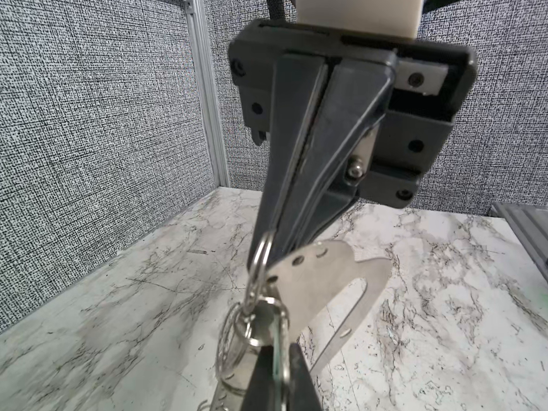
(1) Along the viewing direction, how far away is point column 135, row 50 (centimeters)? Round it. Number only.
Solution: 56
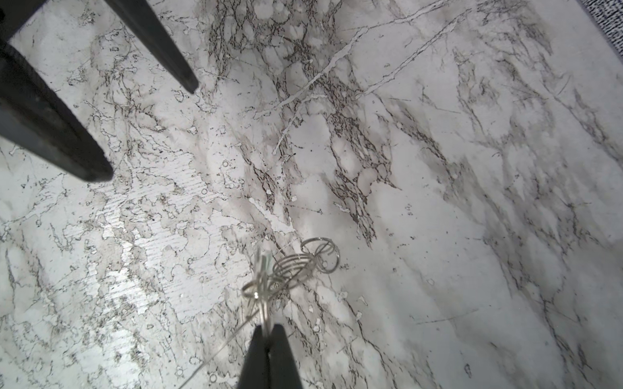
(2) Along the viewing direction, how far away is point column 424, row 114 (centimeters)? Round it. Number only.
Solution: 28
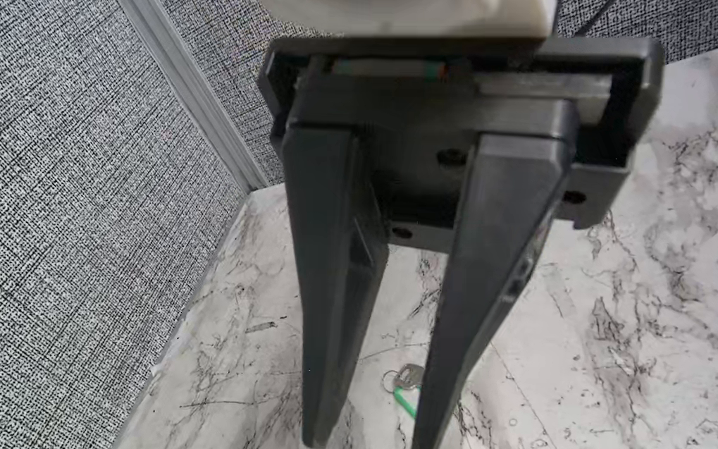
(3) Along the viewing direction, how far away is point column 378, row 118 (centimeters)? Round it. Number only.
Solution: 13
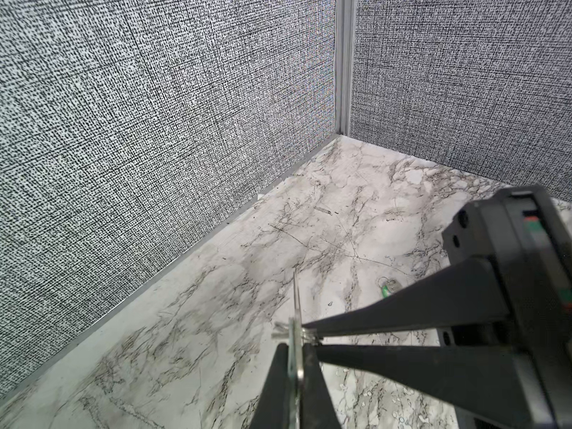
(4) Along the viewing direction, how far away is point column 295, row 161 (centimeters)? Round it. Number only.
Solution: 70
